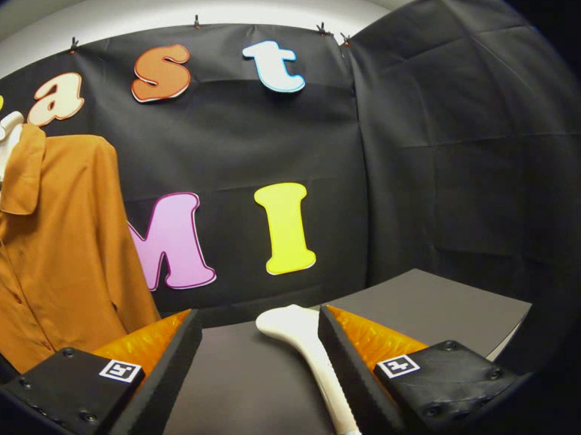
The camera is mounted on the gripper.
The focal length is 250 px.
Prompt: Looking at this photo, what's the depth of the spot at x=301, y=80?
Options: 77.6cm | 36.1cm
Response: 77.6cm

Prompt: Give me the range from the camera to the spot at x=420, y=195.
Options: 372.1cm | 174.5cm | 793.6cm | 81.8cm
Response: 81.8cm

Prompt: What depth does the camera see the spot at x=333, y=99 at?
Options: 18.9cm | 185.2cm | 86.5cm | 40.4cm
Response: 86.5cm

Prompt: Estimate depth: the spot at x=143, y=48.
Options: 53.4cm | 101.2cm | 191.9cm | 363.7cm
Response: 53.4cm

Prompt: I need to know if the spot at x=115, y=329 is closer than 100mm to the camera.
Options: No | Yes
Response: No

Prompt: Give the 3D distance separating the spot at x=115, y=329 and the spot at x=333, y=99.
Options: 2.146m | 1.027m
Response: 1.027m

